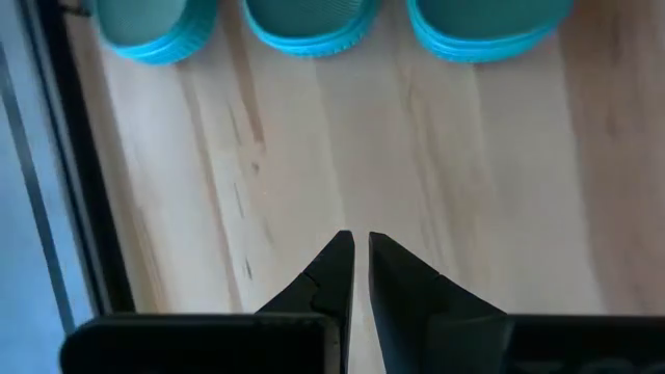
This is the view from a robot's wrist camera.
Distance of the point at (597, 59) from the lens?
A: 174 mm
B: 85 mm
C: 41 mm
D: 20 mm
A
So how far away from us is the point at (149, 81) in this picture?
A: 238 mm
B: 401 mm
A
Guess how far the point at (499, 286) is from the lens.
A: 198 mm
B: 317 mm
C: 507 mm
A
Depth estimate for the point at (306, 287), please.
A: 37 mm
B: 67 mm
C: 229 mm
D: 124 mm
B
